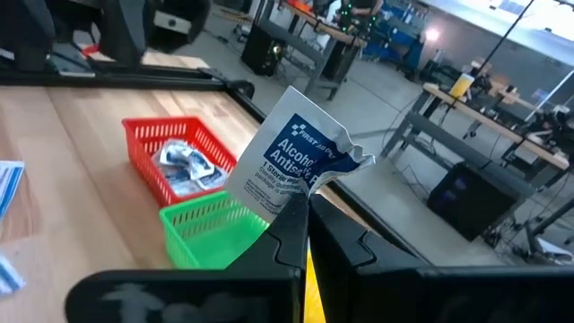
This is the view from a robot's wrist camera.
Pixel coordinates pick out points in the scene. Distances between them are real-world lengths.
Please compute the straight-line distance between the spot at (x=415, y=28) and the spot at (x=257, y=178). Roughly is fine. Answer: About 17 ft
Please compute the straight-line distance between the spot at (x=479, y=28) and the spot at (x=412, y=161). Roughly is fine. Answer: About 8 ft
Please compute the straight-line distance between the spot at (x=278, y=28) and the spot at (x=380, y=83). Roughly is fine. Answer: About 7 ft
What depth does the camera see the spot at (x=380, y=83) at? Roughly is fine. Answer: About 15 ft
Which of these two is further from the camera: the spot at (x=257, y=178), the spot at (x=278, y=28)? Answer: The spot at (x=278, y=28)
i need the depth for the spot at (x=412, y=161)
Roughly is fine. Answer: About 10 ft
